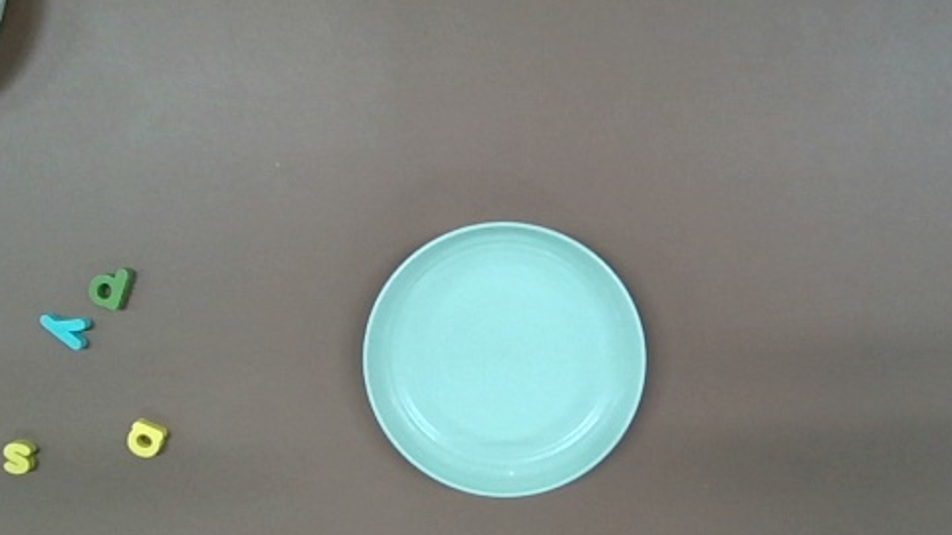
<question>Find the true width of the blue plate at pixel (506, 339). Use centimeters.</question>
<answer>19.9</answer>
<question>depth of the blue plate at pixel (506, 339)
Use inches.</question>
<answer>22.0</answer>
